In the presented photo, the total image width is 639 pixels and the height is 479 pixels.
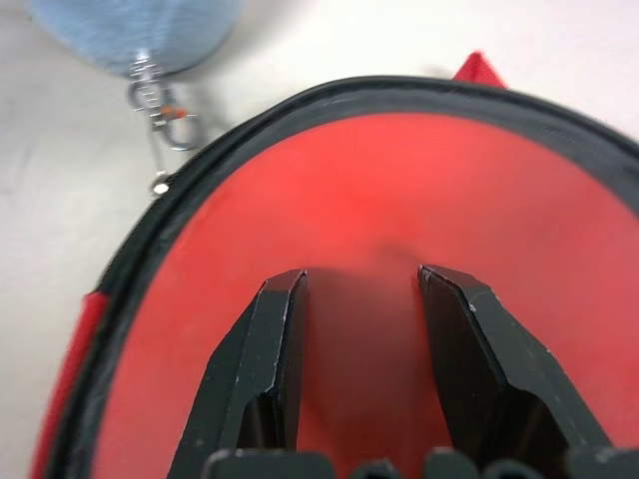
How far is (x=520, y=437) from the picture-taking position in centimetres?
6.1

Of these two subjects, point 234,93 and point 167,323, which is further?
point 234,93

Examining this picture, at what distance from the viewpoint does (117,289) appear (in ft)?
0.323

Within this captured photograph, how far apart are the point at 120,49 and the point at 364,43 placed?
0.096 m

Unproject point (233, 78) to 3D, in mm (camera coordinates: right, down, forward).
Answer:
(-32, -64, 156)

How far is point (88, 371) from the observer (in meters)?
0.091

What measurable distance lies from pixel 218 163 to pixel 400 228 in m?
0.056

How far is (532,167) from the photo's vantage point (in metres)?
0.117

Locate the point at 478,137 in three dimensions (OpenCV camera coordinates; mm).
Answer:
(51, -32, 121)

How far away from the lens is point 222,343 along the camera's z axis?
2.68 inches

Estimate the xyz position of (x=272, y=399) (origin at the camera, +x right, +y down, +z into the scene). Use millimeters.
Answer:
(-6, 25, 60)

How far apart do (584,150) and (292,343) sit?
10.7cm

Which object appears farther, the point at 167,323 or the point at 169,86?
the point at 169,86

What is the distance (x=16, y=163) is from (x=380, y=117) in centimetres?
13.7

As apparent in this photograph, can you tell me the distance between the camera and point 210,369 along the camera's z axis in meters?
0.064

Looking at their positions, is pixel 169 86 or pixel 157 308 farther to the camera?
pixel 169 86

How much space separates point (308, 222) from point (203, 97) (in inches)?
3.03

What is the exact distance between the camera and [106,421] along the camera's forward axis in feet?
0.291

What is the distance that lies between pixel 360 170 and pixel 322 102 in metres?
0.028

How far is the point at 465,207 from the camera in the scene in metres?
0.111

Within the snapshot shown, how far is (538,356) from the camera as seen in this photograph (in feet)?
0.208
